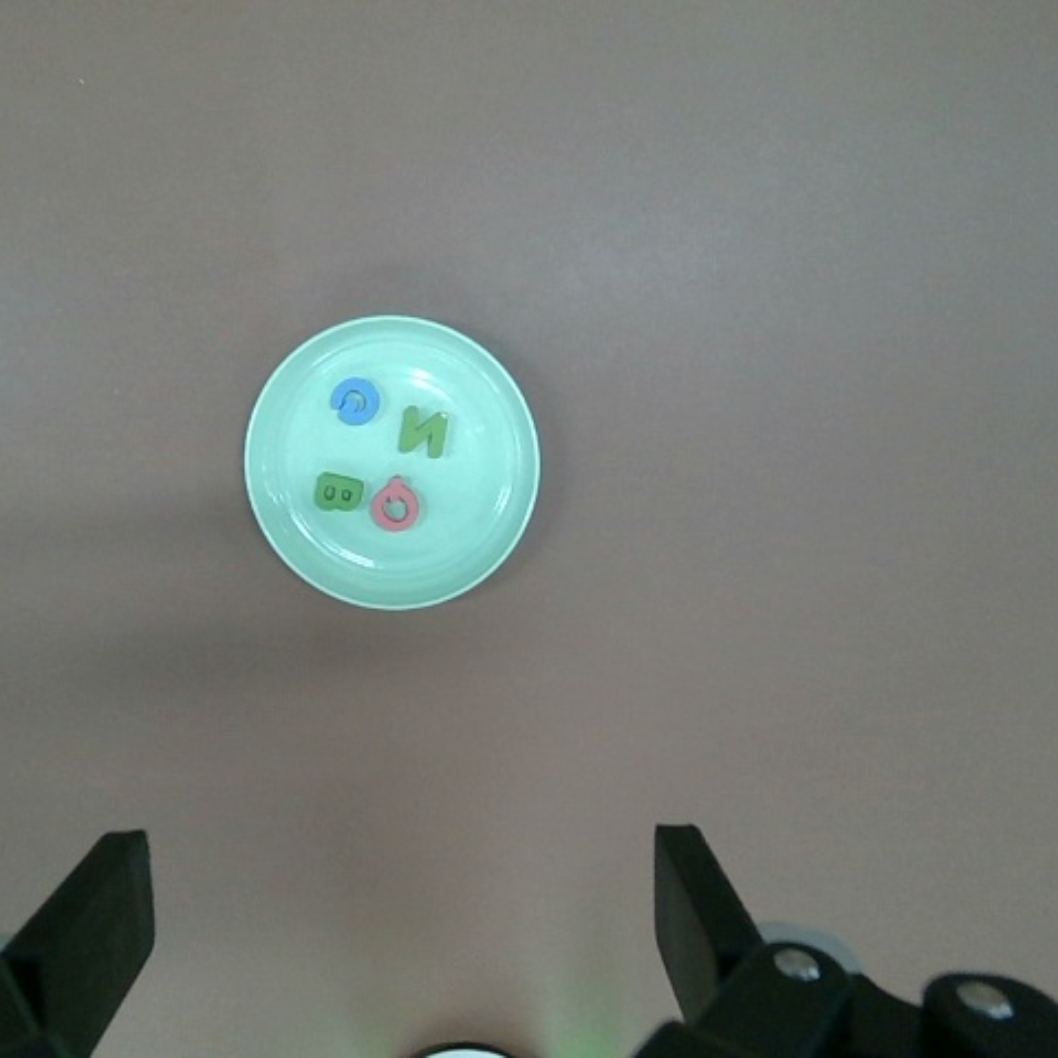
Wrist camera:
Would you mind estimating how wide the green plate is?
19.7 centimeters
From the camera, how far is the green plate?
59.3 centimeters
